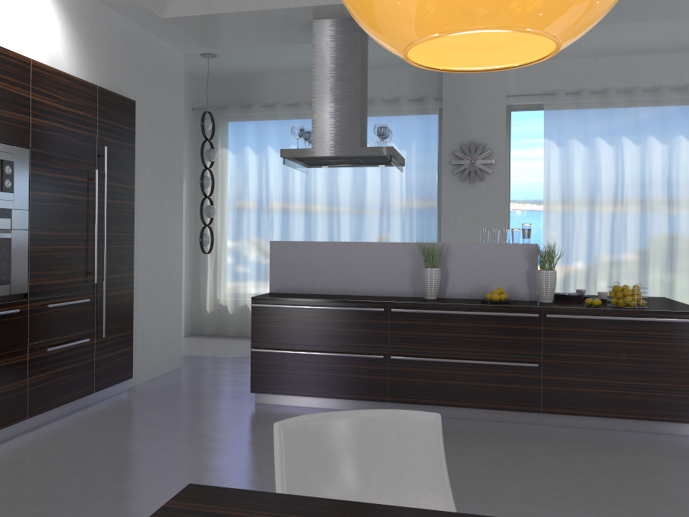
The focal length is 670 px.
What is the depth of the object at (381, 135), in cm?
584.8
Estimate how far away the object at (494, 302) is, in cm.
514.0
